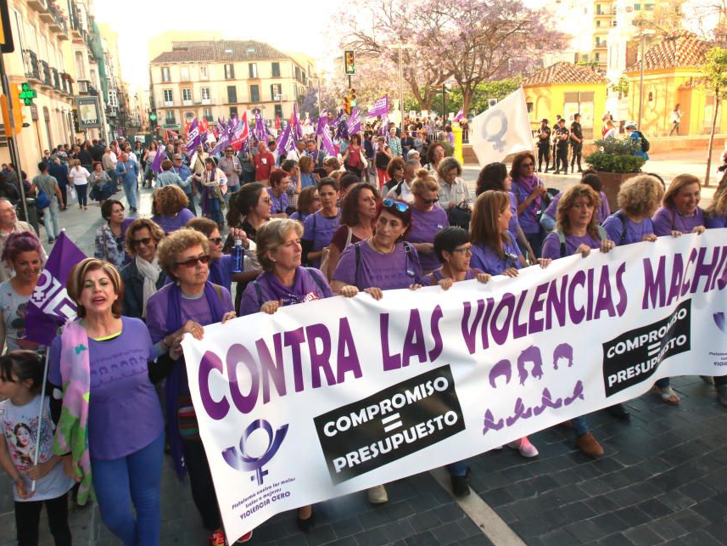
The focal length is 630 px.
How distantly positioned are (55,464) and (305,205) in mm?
3990

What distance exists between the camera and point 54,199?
14326 mm

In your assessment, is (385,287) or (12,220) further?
(12,220)

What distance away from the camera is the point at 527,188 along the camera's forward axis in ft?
22.1

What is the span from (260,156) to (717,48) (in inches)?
498

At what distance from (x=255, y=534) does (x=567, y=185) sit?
53.0ft

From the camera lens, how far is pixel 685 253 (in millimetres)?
4516

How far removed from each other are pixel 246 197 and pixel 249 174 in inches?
481

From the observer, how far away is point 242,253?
15.1 ft

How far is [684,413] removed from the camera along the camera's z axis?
4745mm

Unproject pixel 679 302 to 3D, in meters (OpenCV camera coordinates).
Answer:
(2.26, 0.21, 4.51)

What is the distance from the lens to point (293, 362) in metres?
3.44

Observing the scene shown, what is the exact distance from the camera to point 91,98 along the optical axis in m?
37.1

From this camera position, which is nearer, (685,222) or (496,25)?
(685,222)

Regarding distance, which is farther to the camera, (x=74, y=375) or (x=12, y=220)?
(x=12, y=220)

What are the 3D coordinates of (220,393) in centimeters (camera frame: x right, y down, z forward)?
(-73, 61, 323)

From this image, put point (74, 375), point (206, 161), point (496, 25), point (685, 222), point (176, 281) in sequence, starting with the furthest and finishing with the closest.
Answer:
point (496, 25), point (206, 161), point (685, 222), point (176, 281), point (74, 375)

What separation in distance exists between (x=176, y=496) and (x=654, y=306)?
3483mm

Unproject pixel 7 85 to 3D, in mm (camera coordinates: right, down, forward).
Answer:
(-5178, -2725, 9189)

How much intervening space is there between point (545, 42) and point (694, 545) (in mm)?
33480

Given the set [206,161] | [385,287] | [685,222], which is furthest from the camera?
[206,161]

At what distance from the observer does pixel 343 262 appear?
13.9ft

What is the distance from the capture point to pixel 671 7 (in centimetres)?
3363
